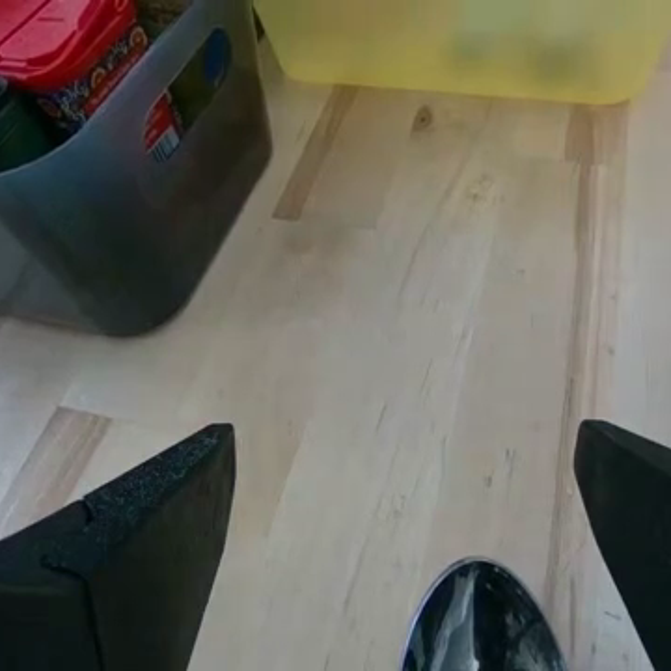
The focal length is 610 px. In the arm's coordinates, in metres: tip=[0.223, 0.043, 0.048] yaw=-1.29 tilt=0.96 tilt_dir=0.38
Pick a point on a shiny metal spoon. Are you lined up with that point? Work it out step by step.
Shiny metal spoon: at (481, 627)
Spot straight below the gripper: (425, 547)
Error right in the image ≈ 0.012 m
Error up in the image ≈ -0.024 m
Image right, in the arm's axes = (cos(yaw), sin(yaw)) = (cos(-1.29), sin(-1.29)) = (0.277, -0.961)
Image up, in the arm's axes = (-sin(yaw), cos(yaw)) = (0.961, 0.277)
Move = error right × image right + error up × image up = 0.012 × (0.277, -0.961) + (-0.024) × (0.961, 0.277) = (-0.020, -0.018) m
Goal = tip + move = (0.223, 0.043) + (-0.020, -0.018) = (0.203, 0.025) m
Distance to move = √((-0.020)² + (-0.018)²) = 0.027 m
Lined up (within 0.02 m)? 0.027 ≥ 0.02, so no
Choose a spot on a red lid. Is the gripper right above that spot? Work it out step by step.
Red lid: at (38, 40)
Spot straight below the gripper: (425, 547)
Error right in the image ≈ -0.098 m
Error up in the image ≈ 0.125 m
Image right, in the arm's axes = (cos(yaw), sin(yaw)) = (cos(-1.29), sin(-1.29)) = (0.277, -0.961)
Image up, in the arm's axes = (-sin(yaw), cos(yaw)) = (0.961, 0.277)
Move = error right × image right + error up × image up = -0.098 × (0.277, -0.961) + 0.125 × (0.961, 0.277) = (0.093, 0.129) m
Goal = tip + move = (0.223, 0.043) + (0.093, 0.129) = (0.316, 0.172) m
Distance to move = √(0.093² + 0.129²) = 0.159 m
Lined up (within 0.02 m)? 0.159 ≥ 0.02, so no
